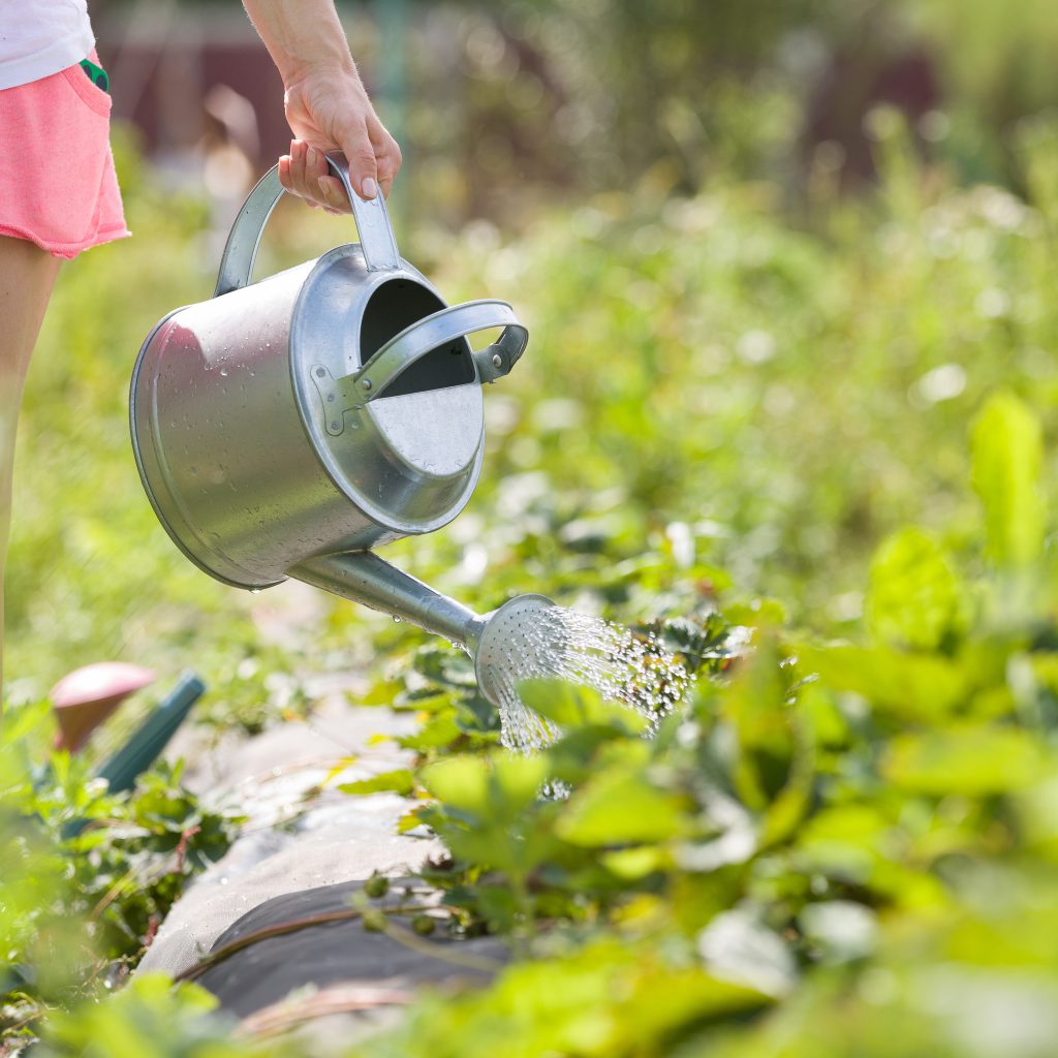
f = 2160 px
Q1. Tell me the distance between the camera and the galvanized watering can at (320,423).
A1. Around 163 cm

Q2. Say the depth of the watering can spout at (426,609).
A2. Around 169 cm

